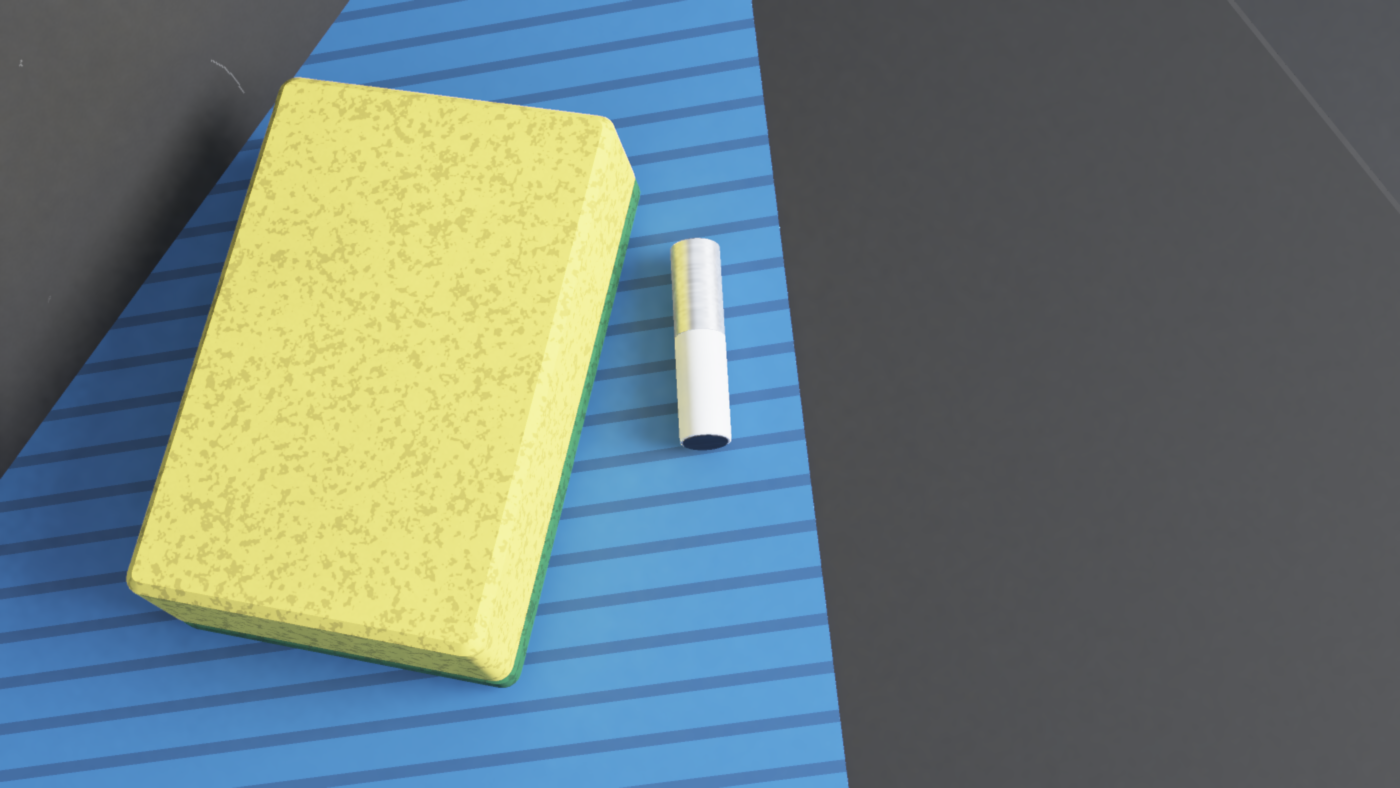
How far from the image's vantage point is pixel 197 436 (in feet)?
1.321

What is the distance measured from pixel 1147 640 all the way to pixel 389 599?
0.480 ft

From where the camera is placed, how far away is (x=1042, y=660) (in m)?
0.394

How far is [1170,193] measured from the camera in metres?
0.423

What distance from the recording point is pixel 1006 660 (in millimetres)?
396

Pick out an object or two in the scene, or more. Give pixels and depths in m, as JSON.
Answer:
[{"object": "sponge", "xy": [393, 380], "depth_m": 0.400}]

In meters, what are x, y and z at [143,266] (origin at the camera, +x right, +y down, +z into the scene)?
(-0.124, -0.028, 0.451)

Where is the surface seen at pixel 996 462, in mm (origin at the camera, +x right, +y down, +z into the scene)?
(60, 14, 409)

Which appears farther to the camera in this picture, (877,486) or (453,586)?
(877,486)

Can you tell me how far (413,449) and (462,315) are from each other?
2.9cm

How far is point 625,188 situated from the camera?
428mm

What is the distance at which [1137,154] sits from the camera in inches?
16.83

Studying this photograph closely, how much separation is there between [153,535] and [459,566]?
63mm

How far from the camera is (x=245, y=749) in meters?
0.413

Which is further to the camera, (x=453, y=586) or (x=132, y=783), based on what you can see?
(x=132, y=783)

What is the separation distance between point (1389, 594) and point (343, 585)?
20.1 centimetres

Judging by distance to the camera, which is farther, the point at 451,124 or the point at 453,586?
the point at 451,124

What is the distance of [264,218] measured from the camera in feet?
1.369
